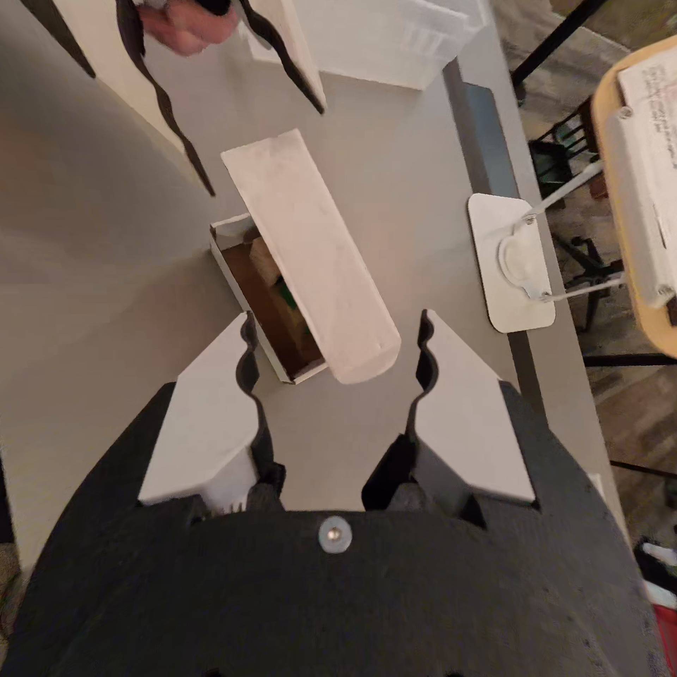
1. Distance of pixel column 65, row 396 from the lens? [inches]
Its depth is about 8.9in.
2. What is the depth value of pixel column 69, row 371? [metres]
Roughly 0.229m.
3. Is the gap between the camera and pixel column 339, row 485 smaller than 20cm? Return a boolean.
False
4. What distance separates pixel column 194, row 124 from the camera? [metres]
That's 0.295m.
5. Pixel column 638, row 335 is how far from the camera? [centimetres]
Close to 216.3cm.
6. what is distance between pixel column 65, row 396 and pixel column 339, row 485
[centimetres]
I get 25.9cm.
